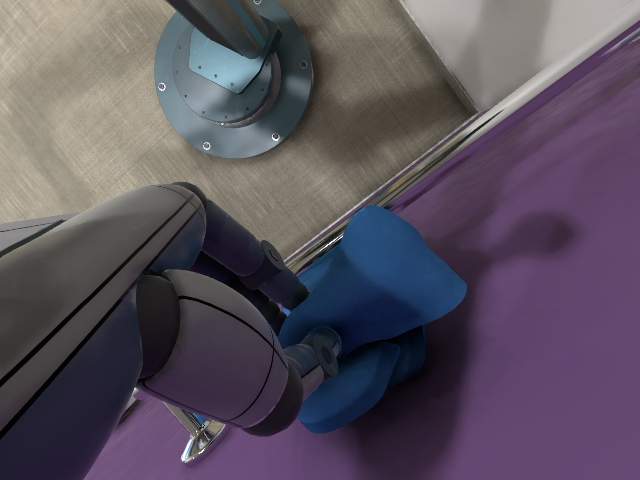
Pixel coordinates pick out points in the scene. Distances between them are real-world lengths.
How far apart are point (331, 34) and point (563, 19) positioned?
781 millimetres

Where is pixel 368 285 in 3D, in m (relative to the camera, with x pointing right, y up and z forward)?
(0.020, -0.019, 0.153)

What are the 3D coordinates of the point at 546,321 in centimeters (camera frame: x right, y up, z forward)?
(9.3, -3.4, 15.2)

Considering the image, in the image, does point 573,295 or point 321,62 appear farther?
point 321,62

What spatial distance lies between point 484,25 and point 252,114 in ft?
2.254

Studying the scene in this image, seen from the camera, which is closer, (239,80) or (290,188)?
(239,80)

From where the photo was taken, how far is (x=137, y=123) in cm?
133.9

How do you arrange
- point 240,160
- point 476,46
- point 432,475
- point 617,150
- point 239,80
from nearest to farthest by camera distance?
1. point 432,475
2. point 617,150
3. point 476,46
4. point 239,80
5. point 240,160

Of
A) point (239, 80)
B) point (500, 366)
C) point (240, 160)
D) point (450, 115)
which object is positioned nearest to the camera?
point (500, 366)

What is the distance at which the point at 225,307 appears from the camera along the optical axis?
0.280 ft

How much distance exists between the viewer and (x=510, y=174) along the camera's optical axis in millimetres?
367

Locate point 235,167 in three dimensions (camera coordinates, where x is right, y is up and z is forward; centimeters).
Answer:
(-30.4, 26.1, 133.3)

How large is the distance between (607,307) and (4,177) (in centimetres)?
186.8

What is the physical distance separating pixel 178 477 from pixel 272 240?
1.113 meters

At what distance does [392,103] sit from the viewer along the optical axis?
1242mm

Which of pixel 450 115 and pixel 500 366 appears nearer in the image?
pixel 500 366

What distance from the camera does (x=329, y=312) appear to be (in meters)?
0.156

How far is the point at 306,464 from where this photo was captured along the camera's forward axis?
179 mm

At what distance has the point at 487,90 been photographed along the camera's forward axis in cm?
101.7

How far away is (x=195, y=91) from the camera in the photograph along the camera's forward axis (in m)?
1.161

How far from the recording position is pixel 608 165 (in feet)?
0.779

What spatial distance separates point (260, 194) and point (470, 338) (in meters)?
1.219

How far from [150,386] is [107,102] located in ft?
5.074
